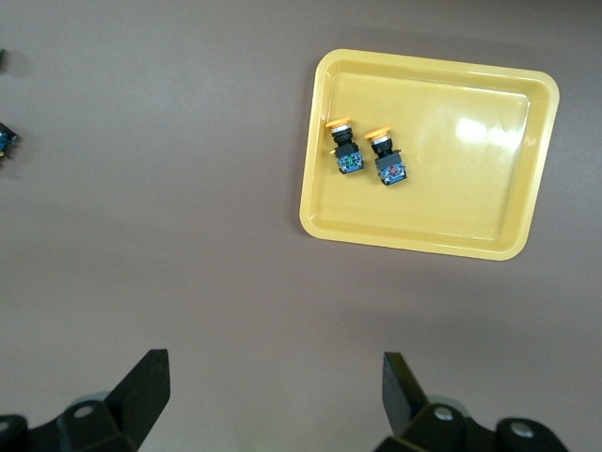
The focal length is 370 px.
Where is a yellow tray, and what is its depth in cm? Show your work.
Pixel: (473, 124)
Edges: (308, 140), (542, 168)
Size in pixels = sqrt((542 - 308)**2 + (168 - 140)**2) = 236 px
Physical size ~ 33.4 cm
Depth = focal length * physical size / size in pixels = 370 * 33.4 / 236 = 52.4 cm
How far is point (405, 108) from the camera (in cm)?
52.9
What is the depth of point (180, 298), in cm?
59.6
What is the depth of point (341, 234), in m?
0.545
